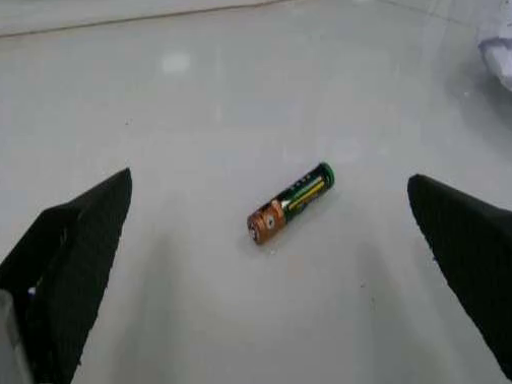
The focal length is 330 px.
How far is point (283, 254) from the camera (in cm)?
13.1
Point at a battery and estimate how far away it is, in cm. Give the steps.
Location: (291, 203)
Opposite edges: (251, 234), (332, 169)
Apparent size = sqrt((332 - 251)^2 + (234 - 169)^2) = 104 px
Real size: about 4.2 cm
Depth = focal length * real size / apparent size = 330 * 4.2 / 104 = 13.3 cm
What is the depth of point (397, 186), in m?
0.150
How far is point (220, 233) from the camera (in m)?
0.138
